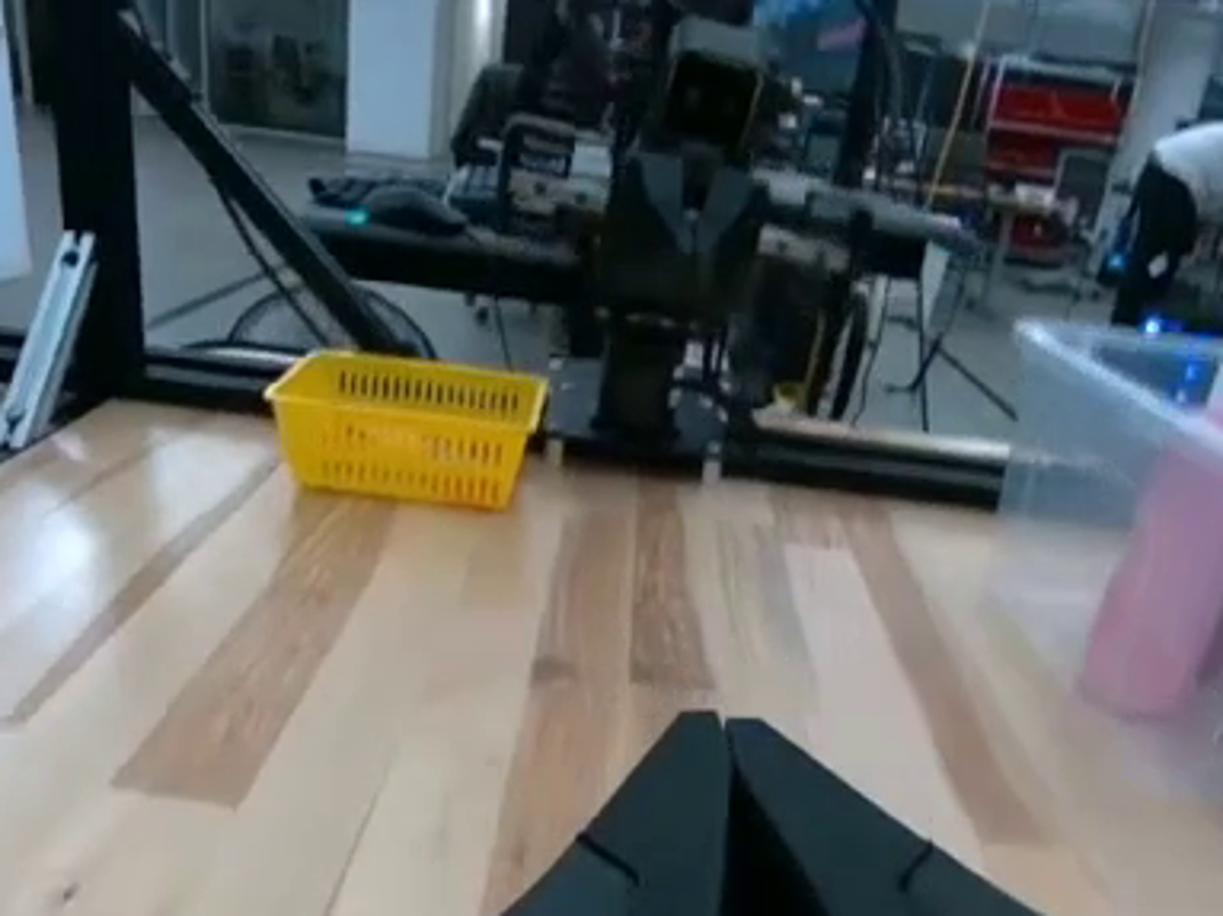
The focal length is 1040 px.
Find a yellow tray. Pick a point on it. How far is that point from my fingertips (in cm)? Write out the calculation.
Where the fingertips would meet: at (729, 759), depth ~ 10.9 cm
Yellow tray: at (403, 429), depth ~ 58.7 cm
Ahead = object depth - fingertip depth = 58.7 - 10.9 = 47.8 cm
Right of the fingertips ~ -13.8 cm
Down from the fingertips ~ -10.6 cm
Total distance = sqrt(ahead**2 + right**2 + down**2) = sqrt(47.8**2 + (-13.8)**2 + (-10.6)**2) = 50.9 cm
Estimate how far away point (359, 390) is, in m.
0.67
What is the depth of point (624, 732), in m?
0.42
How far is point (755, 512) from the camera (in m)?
0.67
